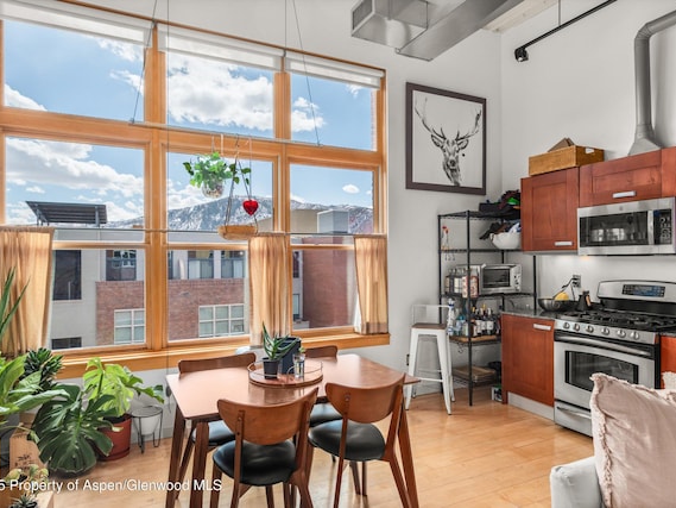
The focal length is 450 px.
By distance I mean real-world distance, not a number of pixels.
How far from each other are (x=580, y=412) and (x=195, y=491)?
2754 mm

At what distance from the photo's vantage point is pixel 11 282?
2821 millimetres

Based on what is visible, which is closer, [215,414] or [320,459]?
[215,414]

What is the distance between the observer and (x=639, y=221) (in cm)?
319

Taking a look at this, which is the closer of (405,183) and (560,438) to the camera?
(560,438)

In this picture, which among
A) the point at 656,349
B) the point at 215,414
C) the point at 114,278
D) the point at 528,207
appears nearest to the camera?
the point at 215,414

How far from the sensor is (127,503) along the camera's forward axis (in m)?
2.50

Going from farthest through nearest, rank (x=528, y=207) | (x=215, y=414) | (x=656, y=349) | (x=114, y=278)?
(x=528, y=207)
(x=114, y=278)
(x=656, y=349)
(x=215, y=414)

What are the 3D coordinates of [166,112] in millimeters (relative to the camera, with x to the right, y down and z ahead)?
(-1334, -1103, 3546)

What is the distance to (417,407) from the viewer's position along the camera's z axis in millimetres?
4040

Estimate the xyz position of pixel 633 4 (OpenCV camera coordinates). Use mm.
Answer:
(2380, -2007, 3623)

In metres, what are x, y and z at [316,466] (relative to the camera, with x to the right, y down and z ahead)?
(-0.14, 1.35, 2.89)

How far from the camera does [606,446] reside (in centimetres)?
144

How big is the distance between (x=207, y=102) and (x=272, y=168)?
2.40 ft

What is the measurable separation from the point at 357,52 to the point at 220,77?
1281 mm

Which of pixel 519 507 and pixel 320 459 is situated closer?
pixel 519 507

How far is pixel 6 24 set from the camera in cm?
310

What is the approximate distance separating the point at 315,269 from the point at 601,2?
3.36 m

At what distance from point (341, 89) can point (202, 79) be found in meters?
1.25

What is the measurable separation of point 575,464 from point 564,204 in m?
2.77

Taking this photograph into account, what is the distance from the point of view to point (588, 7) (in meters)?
3.98

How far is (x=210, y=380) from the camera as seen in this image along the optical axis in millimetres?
2360

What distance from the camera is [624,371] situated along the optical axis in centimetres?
310
